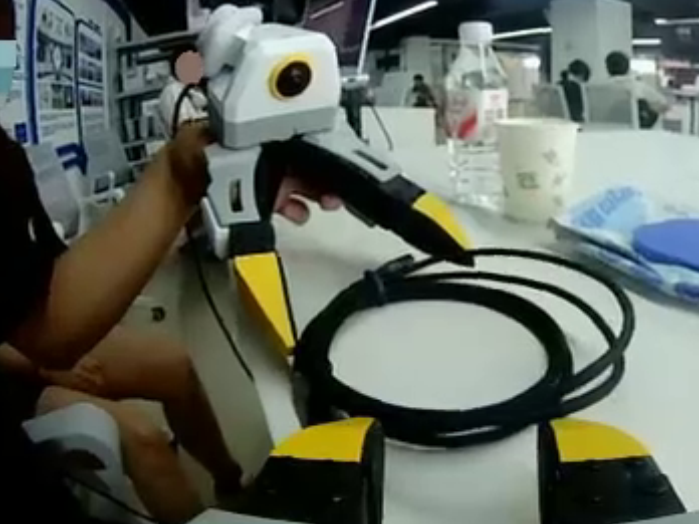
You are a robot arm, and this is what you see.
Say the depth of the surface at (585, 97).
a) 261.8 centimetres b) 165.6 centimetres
a
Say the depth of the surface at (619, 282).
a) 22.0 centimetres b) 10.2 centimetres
a
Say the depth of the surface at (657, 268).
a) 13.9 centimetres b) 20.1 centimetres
b
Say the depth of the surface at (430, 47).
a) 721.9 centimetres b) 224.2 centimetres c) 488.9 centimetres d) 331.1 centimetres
c
